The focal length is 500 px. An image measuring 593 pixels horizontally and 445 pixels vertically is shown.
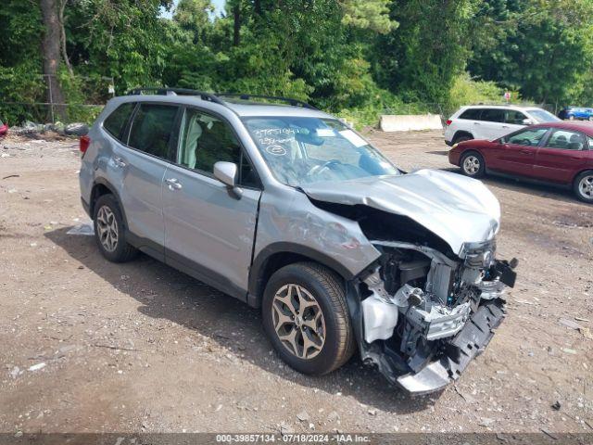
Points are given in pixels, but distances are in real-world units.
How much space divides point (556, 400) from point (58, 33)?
19.8 metres

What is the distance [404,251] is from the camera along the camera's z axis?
135 inches

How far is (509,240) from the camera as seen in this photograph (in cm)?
735

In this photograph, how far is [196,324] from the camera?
4273 mm

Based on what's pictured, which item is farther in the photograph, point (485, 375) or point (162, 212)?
point (162, 212)

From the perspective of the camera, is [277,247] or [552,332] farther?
[552,332]

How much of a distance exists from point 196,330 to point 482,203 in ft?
8.22

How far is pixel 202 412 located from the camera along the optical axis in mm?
3186

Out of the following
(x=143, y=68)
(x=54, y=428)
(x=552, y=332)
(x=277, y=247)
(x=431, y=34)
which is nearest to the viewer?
(x=54, y=428)

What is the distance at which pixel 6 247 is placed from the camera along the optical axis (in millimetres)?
5930

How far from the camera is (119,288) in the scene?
16.1 ft

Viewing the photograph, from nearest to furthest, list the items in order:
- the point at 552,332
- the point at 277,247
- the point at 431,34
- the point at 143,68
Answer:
the point at 277,247 < the point at 552,332 < the point at 143,68 < the point at 431,34

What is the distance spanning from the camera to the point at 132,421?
306 centimetres

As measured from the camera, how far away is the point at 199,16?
141 feet

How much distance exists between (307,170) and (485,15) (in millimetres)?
37098

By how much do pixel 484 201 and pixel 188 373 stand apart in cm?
257

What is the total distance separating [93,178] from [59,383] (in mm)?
2736

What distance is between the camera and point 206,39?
1292 inches

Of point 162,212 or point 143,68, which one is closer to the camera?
point 162,212

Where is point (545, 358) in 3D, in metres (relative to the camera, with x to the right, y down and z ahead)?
(2.01, 1.10, 4.07)

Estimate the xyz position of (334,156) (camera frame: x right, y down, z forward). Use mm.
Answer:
(326, -575, 4363)

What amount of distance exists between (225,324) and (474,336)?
6.59 ft

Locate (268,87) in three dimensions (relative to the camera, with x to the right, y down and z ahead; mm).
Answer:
(-1358, -6479, 24172)
